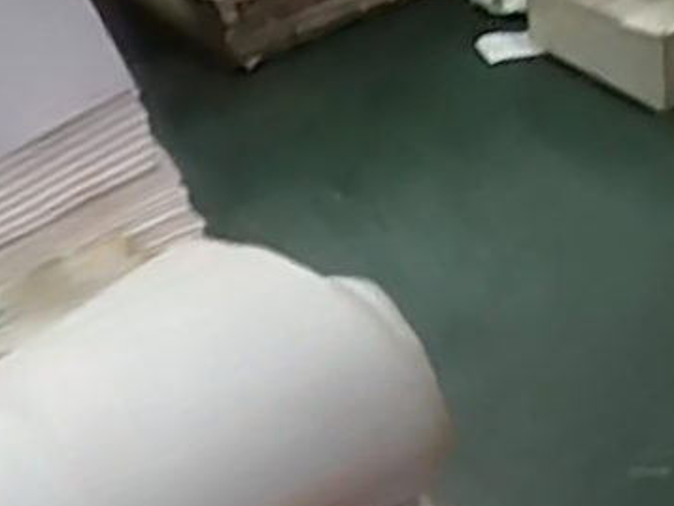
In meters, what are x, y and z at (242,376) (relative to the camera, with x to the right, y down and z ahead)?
(-0.034, 0.044, 0.464)

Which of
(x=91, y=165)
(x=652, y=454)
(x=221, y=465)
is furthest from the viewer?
(x=91, y=165)

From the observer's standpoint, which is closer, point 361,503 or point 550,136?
point 361,503

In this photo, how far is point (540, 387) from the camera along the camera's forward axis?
0.653m

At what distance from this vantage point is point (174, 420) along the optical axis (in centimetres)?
45.7

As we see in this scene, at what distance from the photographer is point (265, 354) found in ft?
1.538

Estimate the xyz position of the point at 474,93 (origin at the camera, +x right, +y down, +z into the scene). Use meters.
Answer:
(0.095, -0.109, 0.900)

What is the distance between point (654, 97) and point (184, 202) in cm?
30.6

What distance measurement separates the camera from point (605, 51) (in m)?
0.857

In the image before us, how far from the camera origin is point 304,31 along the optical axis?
37.39 inches

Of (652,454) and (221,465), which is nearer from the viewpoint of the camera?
(221,465)

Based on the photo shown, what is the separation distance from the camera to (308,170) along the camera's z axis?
0.860 metres

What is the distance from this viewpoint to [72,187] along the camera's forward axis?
761mm

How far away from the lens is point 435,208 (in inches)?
30.45

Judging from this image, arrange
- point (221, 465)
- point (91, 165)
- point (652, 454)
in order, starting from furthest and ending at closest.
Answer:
point (91, 165) > point (652, 454) > point (221, 465)

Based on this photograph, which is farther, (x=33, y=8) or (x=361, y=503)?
(x=33, y=8)

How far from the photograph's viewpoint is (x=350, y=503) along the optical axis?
47.4cm

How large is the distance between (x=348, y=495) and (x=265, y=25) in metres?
0.530

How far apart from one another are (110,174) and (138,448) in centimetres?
34.2

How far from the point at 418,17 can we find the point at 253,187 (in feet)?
0.710

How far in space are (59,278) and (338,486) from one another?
0.296 m

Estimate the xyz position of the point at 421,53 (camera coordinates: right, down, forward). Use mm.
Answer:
(61, -142, 945)

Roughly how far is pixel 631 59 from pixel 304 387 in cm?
45.5
